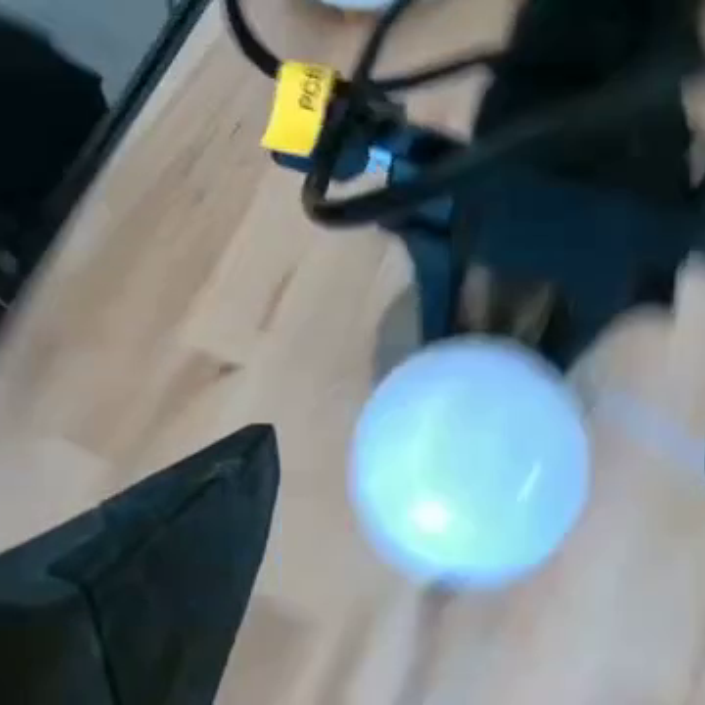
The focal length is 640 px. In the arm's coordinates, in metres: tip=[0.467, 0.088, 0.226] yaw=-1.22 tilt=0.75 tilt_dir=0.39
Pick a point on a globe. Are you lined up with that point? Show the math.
Globe: pixel (469, 480)
Spot straight below the gripper: (492, 498)
Offset right in the image ≈ -0.005 m
Offset up in the image ≈ 0.004 m
Image right, in the arm's axes = (cos(yaw), sin(yaw)) = (cos(-1.22), sin(-1.22)) = (0.344, -0.939)
Image up, in the arm's axes = (-sin(yaw), cos(yaw)) = (0.939, 0.344)
Move = offset right × image right + offset up × image up = -0.005 × (0.344, -0.939) + 0.004 × (0.939, 0.344) = (0.002, 0.006) m
Target = tip + move = (0.467, 0.088) + (0.002, 0.006) = (0.469, 0.094) m
Length of the move = √(0.002² + 0.006²) = 0.006 m
Lined up (within 0.02 m)? 0.006 < 0.02, so yes
